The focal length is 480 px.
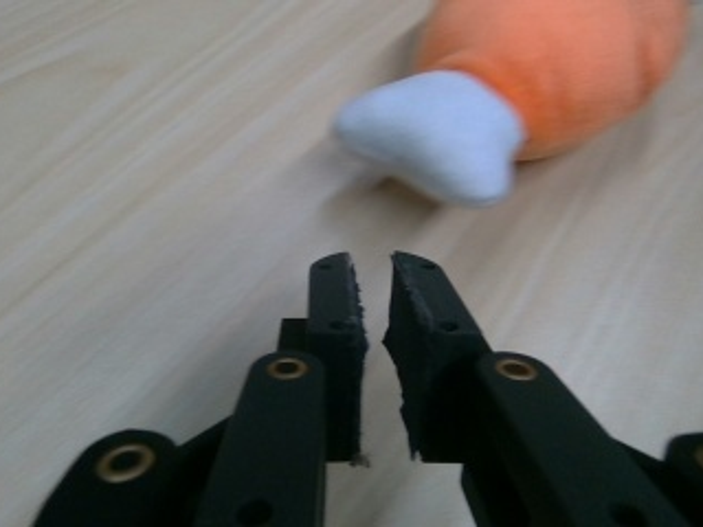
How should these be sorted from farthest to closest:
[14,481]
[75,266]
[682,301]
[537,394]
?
[682,301] > [75,266] > [14,481] > [537,394]

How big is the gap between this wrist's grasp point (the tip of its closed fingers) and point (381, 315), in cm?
2.1

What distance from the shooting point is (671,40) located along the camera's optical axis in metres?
0.159

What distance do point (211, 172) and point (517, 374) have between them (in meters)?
0.120

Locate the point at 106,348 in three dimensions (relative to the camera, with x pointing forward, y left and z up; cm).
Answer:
(12.7, 6.7, -2.3)

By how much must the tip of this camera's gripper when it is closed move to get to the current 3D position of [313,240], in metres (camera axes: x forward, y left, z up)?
(0.037, 0.017, 0.015)

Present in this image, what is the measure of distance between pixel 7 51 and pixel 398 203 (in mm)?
153

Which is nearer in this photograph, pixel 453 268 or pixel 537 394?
pixel 537 394

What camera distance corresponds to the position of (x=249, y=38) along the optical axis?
187 millimetres

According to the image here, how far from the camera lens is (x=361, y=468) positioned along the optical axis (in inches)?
4.86

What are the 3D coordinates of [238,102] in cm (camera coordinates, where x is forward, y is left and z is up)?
(17.2, 4.1, 5.9)

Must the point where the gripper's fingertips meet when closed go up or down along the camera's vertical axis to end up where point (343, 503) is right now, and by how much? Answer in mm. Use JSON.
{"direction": "down", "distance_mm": 53}

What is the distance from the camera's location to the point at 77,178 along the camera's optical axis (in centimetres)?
14.9

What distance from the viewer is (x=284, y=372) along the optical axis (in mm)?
73

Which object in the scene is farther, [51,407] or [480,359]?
[51,407]

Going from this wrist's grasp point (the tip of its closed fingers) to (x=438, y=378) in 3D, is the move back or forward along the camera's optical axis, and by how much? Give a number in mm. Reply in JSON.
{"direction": "back", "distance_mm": 36}

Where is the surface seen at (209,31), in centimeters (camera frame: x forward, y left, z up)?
(18.6, 5.6, 9.2)

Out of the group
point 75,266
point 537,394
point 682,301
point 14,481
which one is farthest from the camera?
point 682,301

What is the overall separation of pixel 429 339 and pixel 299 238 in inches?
3.21

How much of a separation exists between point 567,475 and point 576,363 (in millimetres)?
103

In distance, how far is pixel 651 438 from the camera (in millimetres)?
139

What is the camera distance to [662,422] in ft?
0.464

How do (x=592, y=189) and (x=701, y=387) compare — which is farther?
(x=592, y=189)

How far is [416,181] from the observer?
0.447ft

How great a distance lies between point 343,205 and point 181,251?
5.4cm

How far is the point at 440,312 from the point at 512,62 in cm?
9.5

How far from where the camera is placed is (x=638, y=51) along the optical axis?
152 mm
